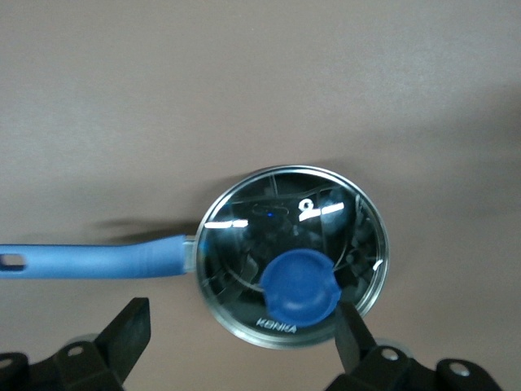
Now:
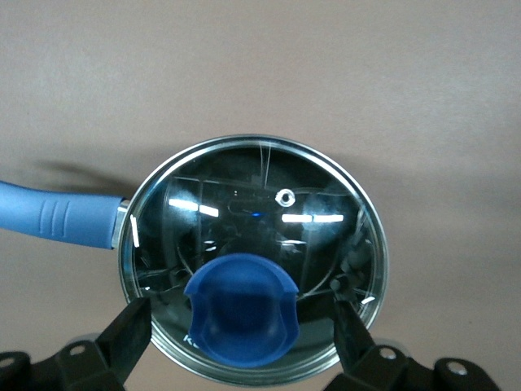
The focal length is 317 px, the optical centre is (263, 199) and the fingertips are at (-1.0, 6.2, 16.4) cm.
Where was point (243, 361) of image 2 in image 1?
[309, 320]
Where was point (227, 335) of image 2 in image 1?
[294, 307]
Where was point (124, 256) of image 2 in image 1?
[198, 275]
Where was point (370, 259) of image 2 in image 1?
[373, 231]
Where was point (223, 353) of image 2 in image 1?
[294, 318]
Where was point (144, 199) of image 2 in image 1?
[206, 231]
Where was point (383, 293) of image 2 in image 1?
[388, 254]
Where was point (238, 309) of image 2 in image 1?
[297, 288]
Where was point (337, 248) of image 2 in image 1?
[346, 230]
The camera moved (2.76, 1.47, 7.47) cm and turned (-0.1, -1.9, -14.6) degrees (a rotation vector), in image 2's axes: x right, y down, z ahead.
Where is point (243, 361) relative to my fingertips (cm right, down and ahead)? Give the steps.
Same point in image 1: (309, 320)
Lens distortion: small
Corrected for the turn = (309, 320) rotated by (0.1, 1.9, 14.6) degrees = (288, 329)
Shift in x = 288 − 243 = 45 px
Pixels from centre = 288 − 263 = 25 px
Depth = (focal length × move right − pixels from centre × move ahead) ÷ shift = (317 × 2.76 − 25 × 7.47) ÷ 45 = (874.92 − 186.75) ÷ 45 = 688.17 ÷ 45 = 15.3 cm
Right of the camera = (x − centre x) × depth ÷ focal length = (243 − 263) × 15.3 ÷ 317 = -1.0 cm
Down from the camera = (y − centre y) × depth ÷ focal length = (361 − 199) × 15.3 ÷ 317 = 7.8 cm
Offset = (right, down, depth) − fingertips = (-1.0, 7.8, 15.3) − (-1.0, 6.2, 16.4) = (0.0, 1.6, -1.1) cm
Between the fingers? maybe
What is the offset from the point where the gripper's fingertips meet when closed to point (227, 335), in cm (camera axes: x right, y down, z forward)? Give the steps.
Same point in image 1: (294, 307)
Lens distortion: small
Corrected for the turn = (294, 307) rotated by (0.1, 1.9, 14.6) degrees = (276, 312)
Shift in x = 276 − 227 = 49 px
Pixels from centre = 276 − 263 = 13 px
Depth = (focal length × move right − pixels from centre × move ahead) ÷ shift = (317 × 2.76 − 13 × 7.47) ÷ 49 = (874.92 − 97.11) ÷ 49 = 777.81 ÷ 49 = 15.9 cm
Right of the camera = (x − centre x) × depth ÷ focal length = (227 − 263) × 15.9 ÷ 317 = -1.8 cm
Down from the camera = (y − centre y) × depth ÷ focal length = (335 − 199) × 15.9 ÷ 317 = 6.8 cm
Offset = (right, down, depth) − fingertips = (-1.8, 6.8, 15.9) − (-1.0, 6.2, 16.4) = (-0.8, 0.6, -0.5) cm
Between the fingers? yes
